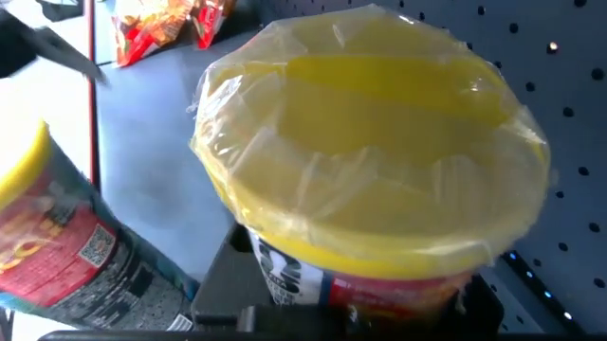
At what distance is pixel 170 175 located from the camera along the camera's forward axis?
0.35 m

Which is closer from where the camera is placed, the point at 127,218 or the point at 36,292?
the point at 36,292

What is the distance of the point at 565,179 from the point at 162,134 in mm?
398

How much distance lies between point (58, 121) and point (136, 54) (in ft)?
0.50

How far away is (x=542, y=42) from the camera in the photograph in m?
0.16

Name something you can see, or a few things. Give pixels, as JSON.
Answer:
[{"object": "yellow lid", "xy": [370, 133]}]

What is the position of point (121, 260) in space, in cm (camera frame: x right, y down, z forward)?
(-8.7, 4.4, 14.9)

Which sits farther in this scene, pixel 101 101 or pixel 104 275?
pixel 101 101

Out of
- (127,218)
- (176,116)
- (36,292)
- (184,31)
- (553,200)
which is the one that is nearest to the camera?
(36,292)

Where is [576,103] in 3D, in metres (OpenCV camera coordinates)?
(0.141, -0.034, 0.158)

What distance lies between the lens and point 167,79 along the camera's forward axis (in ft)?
1.53

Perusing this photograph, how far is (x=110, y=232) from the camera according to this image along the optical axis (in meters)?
0.14

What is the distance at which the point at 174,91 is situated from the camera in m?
0.45

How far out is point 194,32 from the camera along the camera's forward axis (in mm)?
515

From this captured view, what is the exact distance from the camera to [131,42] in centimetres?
48.1

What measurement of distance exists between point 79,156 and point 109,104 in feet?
0.31

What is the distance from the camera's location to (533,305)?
0.697 feet

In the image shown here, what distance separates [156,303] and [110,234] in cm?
6.2
